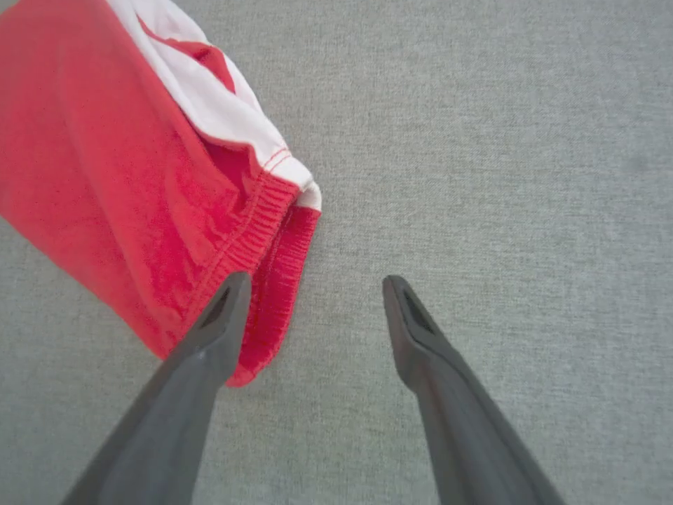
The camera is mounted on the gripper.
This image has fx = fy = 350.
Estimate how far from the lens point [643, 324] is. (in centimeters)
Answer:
15.3
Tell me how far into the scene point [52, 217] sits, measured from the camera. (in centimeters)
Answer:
18.1
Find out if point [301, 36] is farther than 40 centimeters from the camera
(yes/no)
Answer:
No
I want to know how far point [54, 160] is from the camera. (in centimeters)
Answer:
18.5
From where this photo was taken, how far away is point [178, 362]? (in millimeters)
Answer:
70
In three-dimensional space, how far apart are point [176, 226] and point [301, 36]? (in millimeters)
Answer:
132
